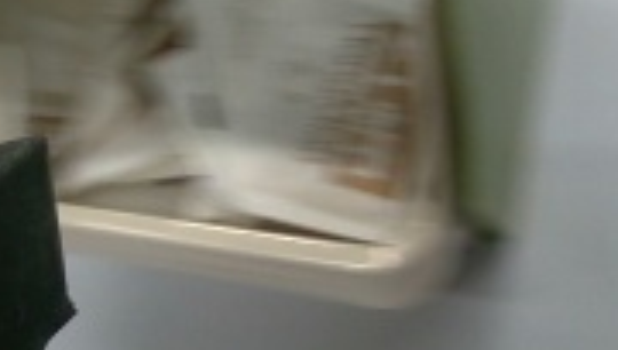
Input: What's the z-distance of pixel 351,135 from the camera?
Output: around 16.5 cm
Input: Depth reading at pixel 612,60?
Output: around 25.3 cm
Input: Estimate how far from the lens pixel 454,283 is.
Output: around 21.9 cm
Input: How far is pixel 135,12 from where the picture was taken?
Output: around 19.6 cm
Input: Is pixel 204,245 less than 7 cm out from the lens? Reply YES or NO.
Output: NO
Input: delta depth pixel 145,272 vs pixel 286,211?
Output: around 9.6 cm
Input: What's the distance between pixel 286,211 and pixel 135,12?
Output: around 7.5 cm
